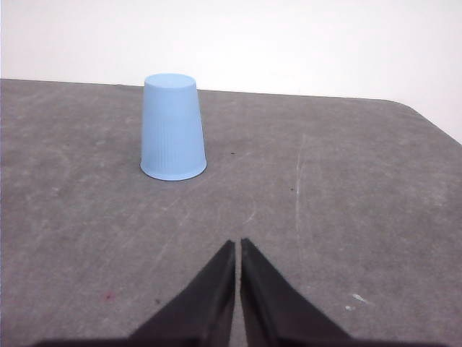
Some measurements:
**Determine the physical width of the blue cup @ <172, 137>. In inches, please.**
3in, roughly.

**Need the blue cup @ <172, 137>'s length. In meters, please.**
Around 0.12m, longest side.

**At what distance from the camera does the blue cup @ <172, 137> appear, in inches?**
14in.

